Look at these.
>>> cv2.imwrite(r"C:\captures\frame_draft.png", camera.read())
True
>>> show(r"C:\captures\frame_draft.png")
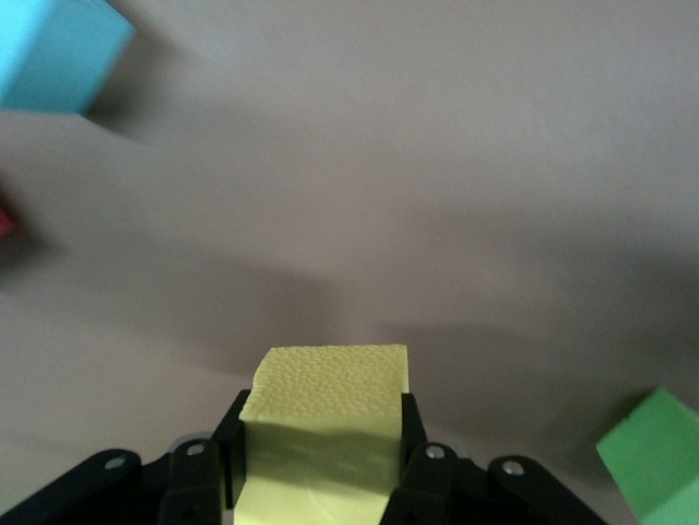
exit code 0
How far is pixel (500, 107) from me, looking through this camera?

roughly 9.0 inches

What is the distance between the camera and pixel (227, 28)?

roughly 8.9 inches

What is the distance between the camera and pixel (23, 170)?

roughly 10.1 inches

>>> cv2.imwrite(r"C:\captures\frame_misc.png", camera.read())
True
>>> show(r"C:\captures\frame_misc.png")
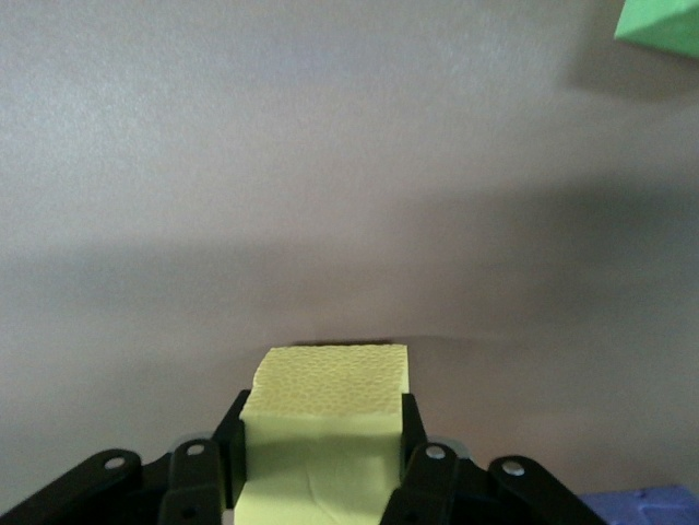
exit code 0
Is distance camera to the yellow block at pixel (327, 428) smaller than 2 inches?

no

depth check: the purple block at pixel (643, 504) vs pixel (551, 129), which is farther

the purple block at pixel (643, 504)

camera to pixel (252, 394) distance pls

roughly 5.7 inches

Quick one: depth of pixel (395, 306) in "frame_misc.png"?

roughly 7.5 inches

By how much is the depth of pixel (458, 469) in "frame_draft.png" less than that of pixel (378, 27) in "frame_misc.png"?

2.0 inches

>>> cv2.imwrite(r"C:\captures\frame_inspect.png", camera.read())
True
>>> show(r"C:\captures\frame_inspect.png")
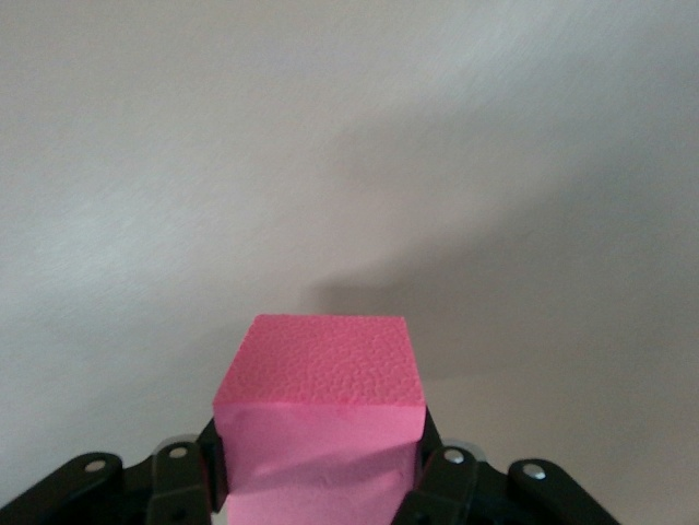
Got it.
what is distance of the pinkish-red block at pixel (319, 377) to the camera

roughly 5.0 inches

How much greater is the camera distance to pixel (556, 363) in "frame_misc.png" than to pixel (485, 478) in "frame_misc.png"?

roughly 3.3 inches

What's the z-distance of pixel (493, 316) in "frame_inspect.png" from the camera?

roughly 8.8 inches

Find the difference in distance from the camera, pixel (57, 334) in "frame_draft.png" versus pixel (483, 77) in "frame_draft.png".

roughly 2.7 inches

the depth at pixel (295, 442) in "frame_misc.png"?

roughly 5.1 inches

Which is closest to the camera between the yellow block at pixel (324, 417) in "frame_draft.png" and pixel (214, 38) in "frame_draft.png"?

the yellow block at pixel (324, 417) in "frame_draft.png"

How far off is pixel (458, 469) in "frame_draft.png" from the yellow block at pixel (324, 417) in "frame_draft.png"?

roughly 1.7 inches

